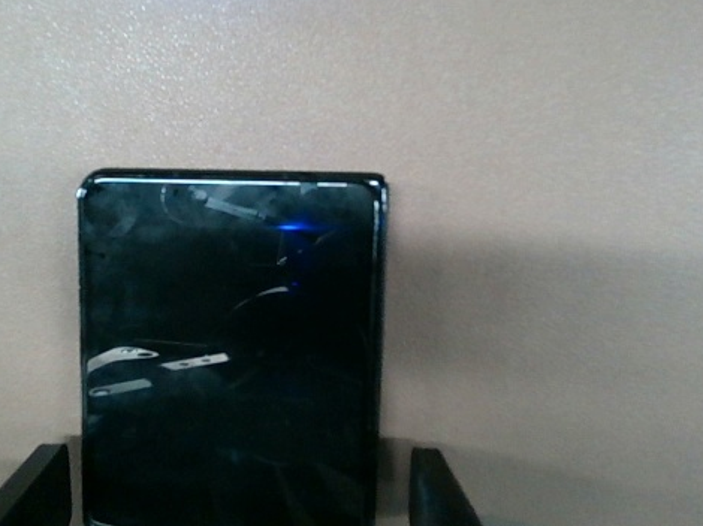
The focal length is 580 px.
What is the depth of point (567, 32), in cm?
13.5
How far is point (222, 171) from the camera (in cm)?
14.0
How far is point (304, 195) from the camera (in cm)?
13.3
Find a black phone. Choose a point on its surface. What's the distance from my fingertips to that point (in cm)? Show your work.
Where the fingertips would meet: at (245, 462), depth ≈ 16.4 cm
Black phone: at (231, 286), depth ≈ 13.6 cm
Forward = object depth - fingertip depth = 13.6 - 16.4 = -2.8 cm
Right of the fingertips ≈ -0.1 cm
Down from the fingertips ≈ -5.2 cm
Total distance = sqrt(forward^2 + right^2 + down^2) = sqrt((-2.8)^2 + (-0.1)^2 + (-5.2)^2) = 5.9 cm
